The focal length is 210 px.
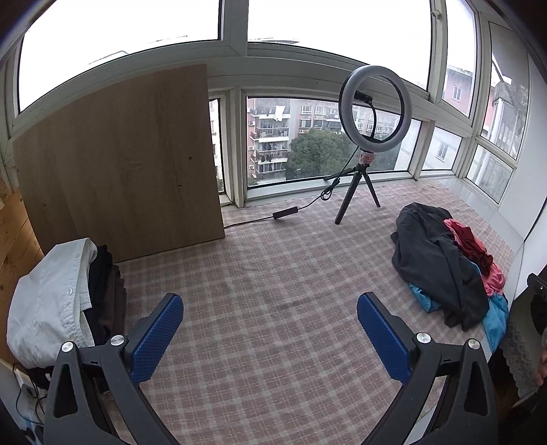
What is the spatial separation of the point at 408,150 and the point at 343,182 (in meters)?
0.472

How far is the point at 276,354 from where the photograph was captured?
31.3cm

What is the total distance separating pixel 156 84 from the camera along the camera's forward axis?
29.6cm

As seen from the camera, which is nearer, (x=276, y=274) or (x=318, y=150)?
(x=276, y=274)

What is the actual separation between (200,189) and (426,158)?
3.951 feet

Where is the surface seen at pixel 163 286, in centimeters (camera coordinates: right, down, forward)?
(-23.0, 11.8, 40.0)

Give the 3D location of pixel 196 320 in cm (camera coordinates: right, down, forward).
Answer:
(-13.9, 16.6, 35.1)

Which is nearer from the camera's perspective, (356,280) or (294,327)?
(294,327)

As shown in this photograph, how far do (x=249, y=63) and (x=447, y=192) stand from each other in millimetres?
1139

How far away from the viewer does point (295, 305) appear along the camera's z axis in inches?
15.27

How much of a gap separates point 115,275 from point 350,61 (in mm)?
811

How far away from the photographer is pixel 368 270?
0.454 meters

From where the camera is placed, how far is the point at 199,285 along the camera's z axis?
41.1 centimetres

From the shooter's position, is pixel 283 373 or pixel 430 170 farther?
pixel 430 170

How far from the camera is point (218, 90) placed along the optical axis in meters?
0.387

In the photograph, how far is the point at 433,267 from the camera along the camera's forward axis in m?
0.391

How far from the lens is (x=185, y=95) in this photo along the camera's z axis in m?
0.334

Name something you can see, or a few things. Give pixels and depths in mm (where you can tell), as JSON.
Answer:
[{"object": "white shirt", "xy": [48, 301]}, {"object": "checked cloth", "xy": [274, 267], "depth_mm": 458}, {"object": "wooden board", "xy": [120, 164], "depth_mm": 343}, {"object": "tripod", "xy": [357, 175], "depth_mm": 561}]
